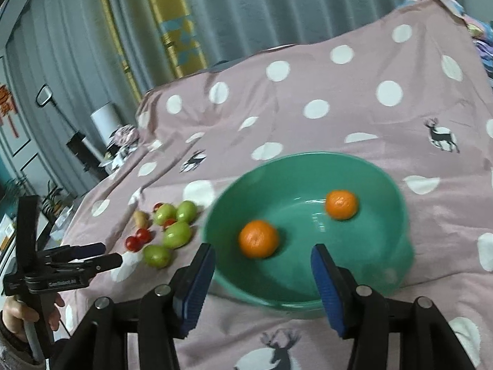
<question>which direction does the white cylinder at <105, 118> need to be dragged to reach the brighter orange at <259, 239>, right or left?
(a) left (b) right</question>
<answer>(b) right</answer>
<question>quick one: does the green bowl at <286, 191> move right or left to get to the white cylinder at <105, 118>?
(a) right (b) left</question>
<answer>(b) left</answer>
<question>To head to the green bowl at <286, 191>, should the white cylinder at <105, 118> move down or up in the image?
(a) down (b) up</question>
<answer>(a) down</answer>
<question>Would a finger opening of 9 cm be too small for the brighter orange at <259, 239>?
(a) No (b) Yes</question>
<answer>(a) No</answer>
<question>which direction in depth does the white cylinder at <105, 118> travel to get to the green bowl at <286, 191>: farther from the camera or closer to it?
(a) farther (b) closer</question>
<answer>(b) closer</answer>
<question>Which way, closer to the camera or farther from it, must the brighter orange at <259, 239> be carried to arrive at the white cylinder at <105, 118>?
(a) closer (b) farther</question>
<answer>(b) farther</answer>
<question>Which direction in the image, down or up, should the brighter orange at <259, 239> be moved toward the white cylinder at <105, 118>?
(a) up (b) down</question>
<answer>(a) up</answer>
